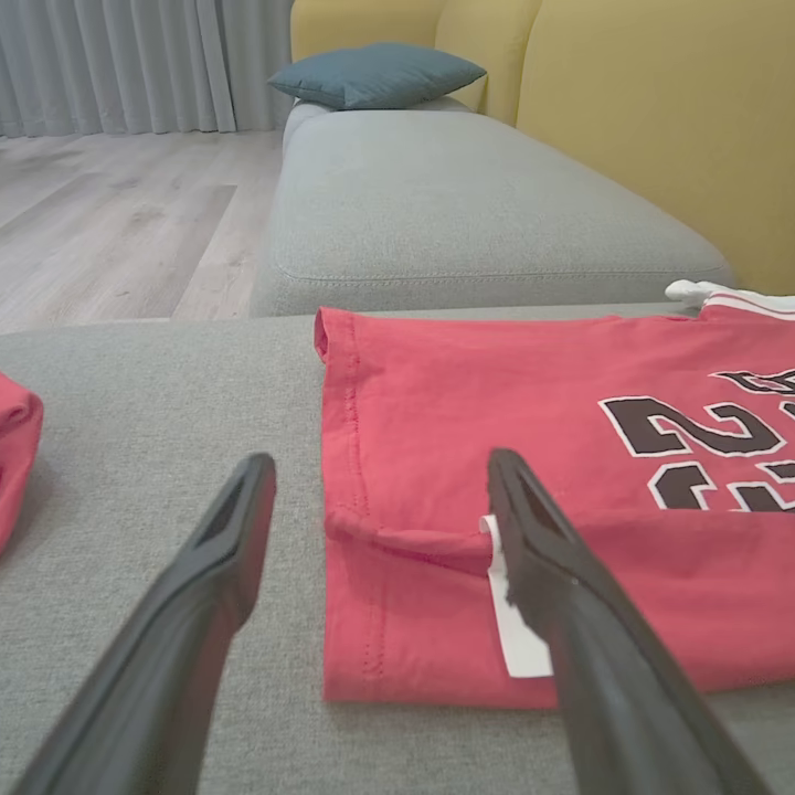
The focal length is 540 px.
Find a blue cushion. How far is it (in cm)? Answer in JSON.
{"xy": [379, 71], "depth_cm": 145.4}
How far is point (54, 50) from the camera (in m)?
2.973
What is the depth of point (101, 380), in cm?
32.3
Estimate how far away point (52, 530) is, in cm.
22.2
